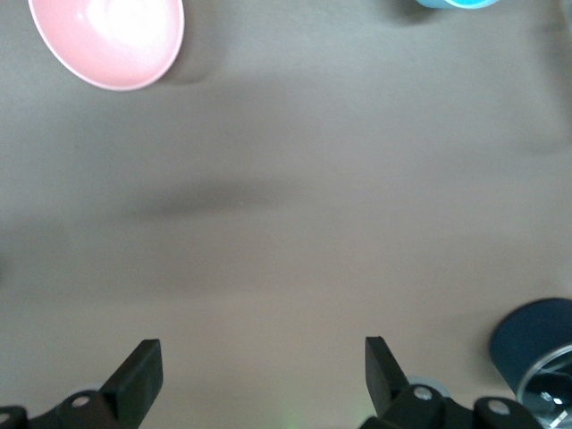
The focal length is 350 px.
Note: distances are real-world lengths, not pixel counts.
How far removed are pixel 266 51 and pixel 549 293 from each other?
0.51 m

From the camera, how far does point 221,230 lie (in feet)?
1.49

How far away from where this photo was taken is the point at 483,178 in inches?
16.77

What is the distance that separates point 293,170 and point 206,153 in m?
0.11

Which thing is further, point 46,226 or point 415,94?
point 46,226

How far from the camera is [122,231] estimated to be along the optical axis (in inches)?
17.92

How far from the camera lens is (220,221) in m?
0.45

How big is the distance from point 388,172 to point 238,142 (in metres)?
0.18

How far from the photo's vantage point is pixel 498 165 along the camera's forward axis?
42.0cm

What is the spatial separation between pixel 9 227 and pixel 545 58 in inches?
26.66

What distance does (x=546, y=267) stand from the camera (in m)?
0.48

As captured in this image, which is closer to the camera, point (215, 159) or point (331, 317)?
point (215, 159)

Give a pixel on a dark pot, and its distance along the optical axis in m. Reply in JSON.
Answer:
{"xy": [537, 352], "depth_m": 0.449}

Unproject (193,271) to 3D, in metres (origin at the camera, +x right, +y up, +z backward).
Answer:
(-0.132, -0.077, -0.481)

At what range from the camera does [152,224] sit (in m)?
0.45

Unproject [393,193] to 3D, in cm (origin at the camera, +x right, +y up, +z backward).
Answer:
(13.3, 2.8, -43.4)

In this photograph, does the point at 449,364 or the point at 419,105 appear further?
the point at 449,364

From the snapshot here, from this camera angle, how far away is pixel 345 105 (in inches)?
15.36
